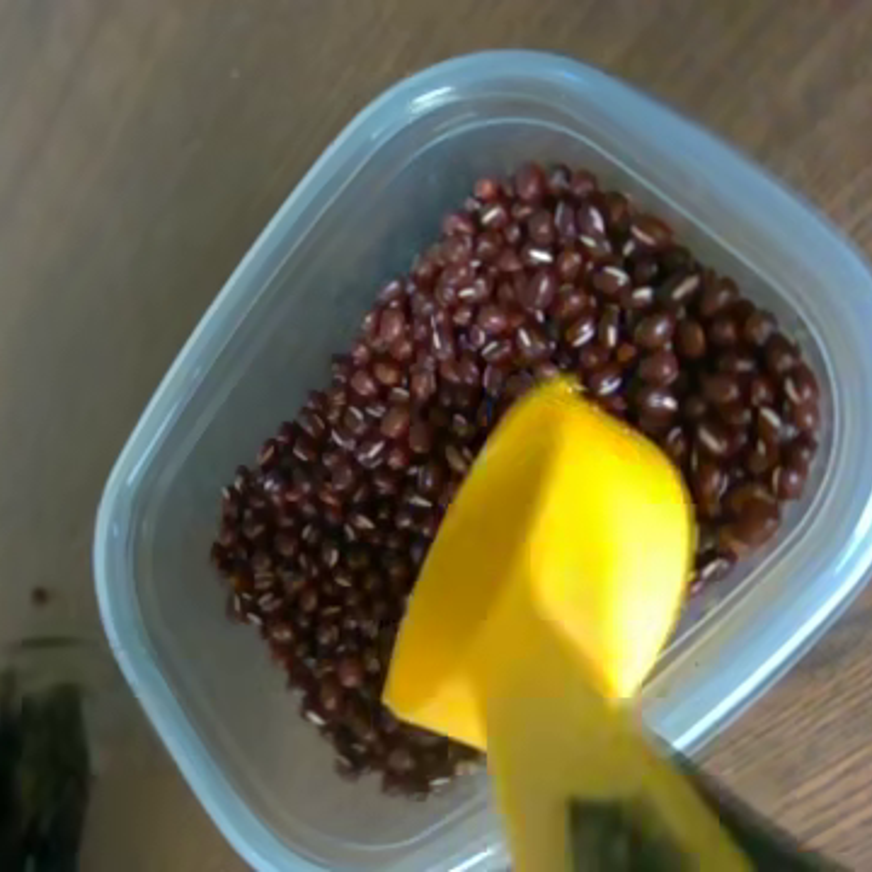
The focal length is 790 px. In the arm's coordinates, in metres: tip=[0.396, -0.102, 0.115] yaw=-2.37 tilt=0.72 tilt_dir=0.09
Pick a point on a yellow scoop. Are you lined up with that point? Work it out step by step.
Yellow scoop: at (551, 589)
Going straight down, the gripper lands at: (603, 577)
Gap right in the image ≈ 0.016 m, ignoring height (the point only appears left of the landing spot because of the viewpoint)
Gap up in the image ≈ 0.012 m
Image right, in the arm's axes = (cos(yaw), sin(yaw)) = (cos(-2.37), sin(-2.37)) = (-0.717, -0.697)
Image up, in the arm's axes = (-sin(yaw), cos(yaw)) = (0.697, -0.717)
Move = gap right * image right + gap up * image up = 0.016 * (-0.717, -0.697) + 0.012 * (0.697, -0.717) = (-0.003, -0.020) m
Target = tip + move = (0.396, -0.102) + (-0.003, -0.020) = (0.393, -0.122) m
Distance to move = sqrt((-0.003)^2 + (-0.020)^2) = 0.02022 m
Lined up (within 0.02 m)? 0.02022 >= 0.02, so no
